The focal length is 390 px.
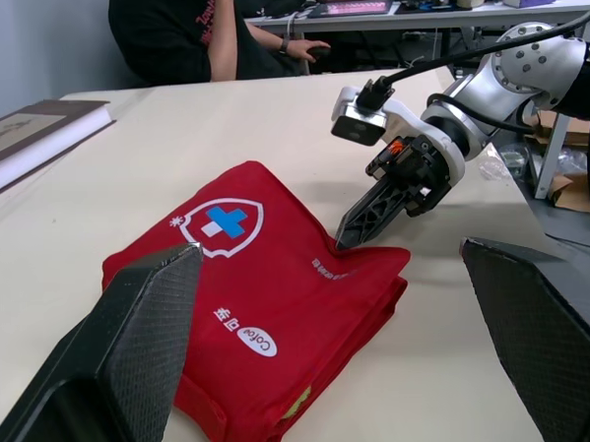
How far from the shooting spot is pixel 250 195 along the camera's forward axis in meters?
0.343

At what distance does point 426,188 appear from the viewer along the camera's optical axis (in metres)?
0.308

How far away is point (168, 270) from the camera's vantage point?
0.080 metres

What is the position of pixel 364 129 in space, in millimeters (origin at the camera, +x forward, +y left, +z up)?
(314, -57, 75)

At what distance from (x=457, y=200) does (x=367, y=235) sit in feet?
0.356

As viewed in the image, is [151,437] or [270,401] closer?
[151,437]

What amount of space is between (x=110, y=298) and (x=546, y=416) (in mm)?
82

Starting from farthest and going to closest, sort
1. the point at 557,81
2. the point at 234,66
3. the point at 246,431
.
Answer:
1. the point at 234,66
2. the point at 557,81
3. the point at 246,431

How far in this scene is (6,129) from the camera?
0.692m

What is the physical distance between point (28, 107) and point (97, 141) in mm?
259

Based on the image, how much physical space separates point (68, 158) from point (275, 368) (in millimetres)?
554

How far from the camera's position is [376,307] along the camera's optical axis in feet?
0.888

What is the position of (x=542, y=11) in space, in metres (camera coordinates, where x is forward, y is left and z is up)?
(1.072, -0.701, 0.596)

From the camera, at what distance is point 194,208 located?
13.01 inches

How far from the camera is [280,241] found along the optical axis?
1.035 ft

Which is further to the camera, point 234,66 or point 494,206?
point 234,66

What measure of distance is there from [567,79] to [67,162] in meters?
0.651

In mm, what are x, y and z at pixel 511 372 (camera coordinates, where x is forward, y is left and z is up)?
(82, -46, -32)

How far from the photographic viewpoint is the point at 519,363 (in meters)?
0.078

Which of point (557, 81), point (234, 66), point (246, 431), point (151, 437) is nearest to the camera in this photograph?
point (151, 437)

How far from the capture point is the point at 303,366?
0.235 m

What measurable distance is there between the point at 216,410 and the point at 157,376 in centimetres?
16.7

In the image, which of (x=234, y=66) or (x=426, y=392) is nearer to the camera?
(x=426, y=392)
